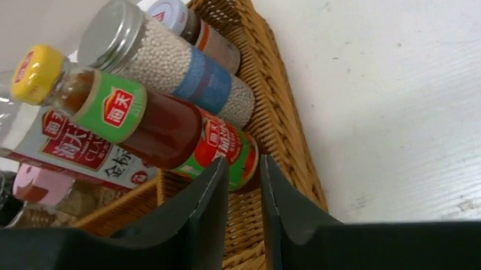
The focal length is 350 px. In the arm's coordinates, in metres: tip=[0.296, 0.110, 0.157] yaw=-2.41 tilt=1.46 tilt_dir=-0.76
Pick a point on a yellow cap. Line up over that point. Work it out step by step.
Yellow cap: at (37, 71)
Where the gripper would land: (364, 229)
Gap right in the image ≈ -0.085 m
Gap up in the image ≈ 0.052 m
Image right, in the arm's axes = (cos(yaw), sin(yaw)) = (cos(-2.41), sin(-2.41)) = (-0.744, -0.668)
Image up, in the arm's axes = (-sin(yaw), cos(yaw)) = (0.668, -0.744)
Move = gap right × image right + gap up × image up = -0.085 × (-0.744, -0.668) + 0.052 × (0.668, -0.744) = (0.098, 0.018) m
Goal = tip + move = (0.296, 0.110) + (0.098, 0.018) = (0.394, 0.128) m
Length of the move = √(0.098² + 0.018²) = 0.100 m
Lined up before moving (within 0.02 m)? 0.100 ≥ 0.02, so no
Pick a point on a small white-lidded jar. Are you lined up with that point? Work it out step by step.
Small white-lidded jar: at (170, 11)
Where the gripper would land: (364, 229)
Gap right in the image ≈ -0.104 m
Gap up in the image ≈ 0.188 m
Image right, in the arm's axes = (cos(yaw), sin(yaw)) = (cos(-2.41), sin(-2.41)) = (-0.744, -0.668)
Image up, in the arm's axes = (-sin(yaw), cos(yaw)) = (0.668, -0.744)
Move = gap right × image right + gap up × image up = -0.104 × (-0.744, -0.668) + 0.188 × (0.668, -0.744) = (0.203, -0.070) m
Goal = tip + move = (0.296, 0.110) + (0.203, -0.070) = (0.499, 0.040) m
Length of the move = √(0.203² + (-0.070)²) = 0.215 m
Lined up (within 0.02 m)? 0.215 ≥ 0.02, so no
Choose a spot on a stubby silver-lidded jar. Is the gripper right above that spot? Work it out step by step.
Stubby silver-lidded jar: at (124, 42)
Where the gripper would land: (364, 229)
Gap right in the image ≈ -0.086 m
Gap up in the image ≈ 0.106 m
Image right, in the arm's axes = (cos(yaw), sin(yaw)) = (cos(-2.41), sin(-2.41)) = (-0.744, -0.668)
Image up, in the arm's axes = (-sin(yaw), cos(yaw)) = (0.668, -0.744)
Move = gap right × image right + gap up × image up = -0.086 × (-0.744, -0.668) + 0.106 × (0.668, -0.744) = (0.135, -0.021) m
Goal = tip + move = (0.296, 0.110) + (0.135, -0.021) = (0.431, 0.089) m
Length of the move = √(0.135² + (-0.021)²) = 0.137 m
Lined up (within 0.02 m)? 0.137 ≥ 0.02, so no
